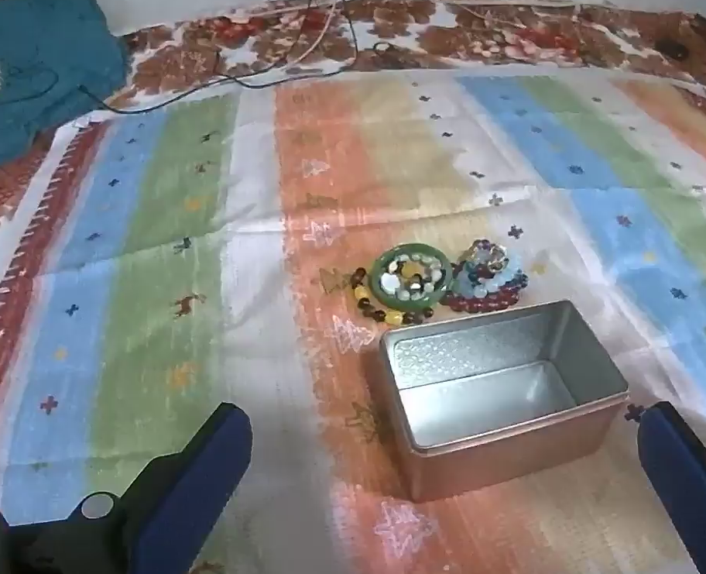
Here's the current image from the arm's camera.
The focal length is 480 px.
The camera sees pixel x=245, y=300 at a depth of 0.416 m.
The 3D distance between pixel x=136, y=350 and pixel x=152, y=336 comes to 0.019 m.
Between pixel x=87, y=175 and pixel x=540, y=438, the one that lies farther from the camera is pixel x=87, y=175.
